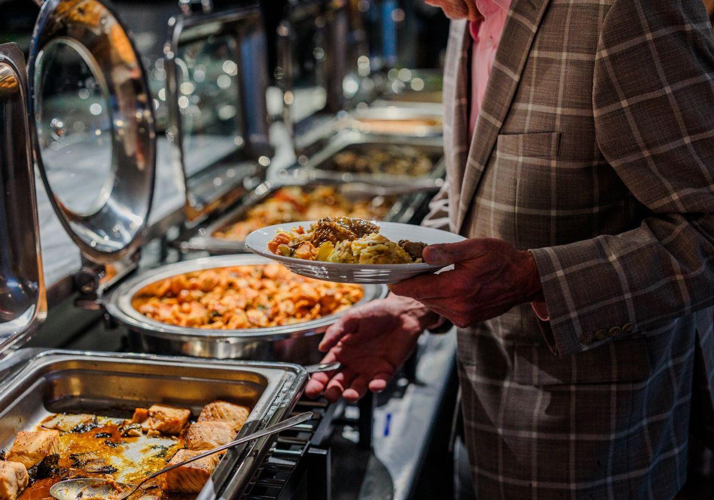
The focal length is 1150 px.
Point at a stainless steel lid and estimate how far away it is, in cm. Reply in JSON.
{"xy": [217, 106], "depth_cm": 248.2}
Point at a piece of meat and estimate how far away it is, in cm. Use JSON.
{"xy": [340, 229], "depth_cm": 143.4}
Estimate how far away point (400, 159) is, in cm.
304.5
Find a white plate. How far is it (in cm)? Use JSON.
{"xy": [354, 270], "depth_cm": 130.3}
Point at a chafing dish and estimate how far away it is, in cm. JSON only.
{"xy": [222, 340], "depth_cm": 161.9}
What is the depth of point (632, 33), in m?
1.386
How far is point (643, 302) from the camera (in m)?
1.421
